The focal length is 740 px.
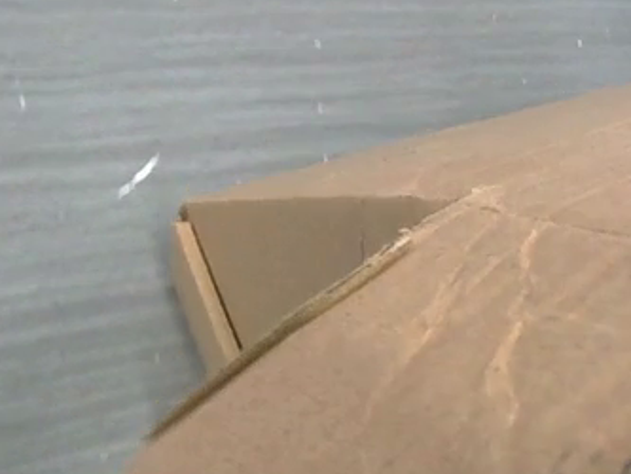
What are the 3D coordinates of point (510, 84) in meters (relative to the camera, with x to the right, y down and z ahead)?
(0.104, -0.081, 0.397)

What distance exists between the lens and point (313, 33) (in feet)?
1.25

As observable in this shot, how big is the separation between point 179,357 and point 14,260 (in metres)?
0.07

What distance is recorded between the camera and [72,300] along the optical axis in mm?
304

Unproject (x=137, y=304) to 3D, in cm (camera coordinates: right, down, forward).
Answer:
(-7.1, 2.8, 30.8)

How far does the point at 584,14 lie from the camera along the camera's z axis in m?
0.43

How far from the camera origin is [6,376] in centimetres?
28.8

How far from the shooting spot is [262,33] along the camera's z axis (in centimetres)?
37.3

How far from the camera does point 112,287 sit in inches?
12.17

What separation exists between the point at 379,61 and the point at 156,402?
20.0 centimetres

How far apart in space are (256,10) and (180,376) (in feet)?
0.60

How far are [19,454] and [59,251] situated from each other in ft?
0.26

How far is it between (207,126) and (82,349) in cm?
11.4

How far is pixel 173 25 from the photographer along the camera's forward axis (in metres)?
0.36

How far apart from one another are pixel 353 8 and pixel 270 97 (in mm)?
73

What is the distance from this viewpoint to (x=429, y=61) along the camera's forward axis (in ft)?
1.28

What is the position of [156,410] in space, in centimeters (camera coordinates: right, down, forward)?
(-6.2, 6.8, 29.3)

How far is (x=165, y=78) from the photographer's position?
0.35 metres
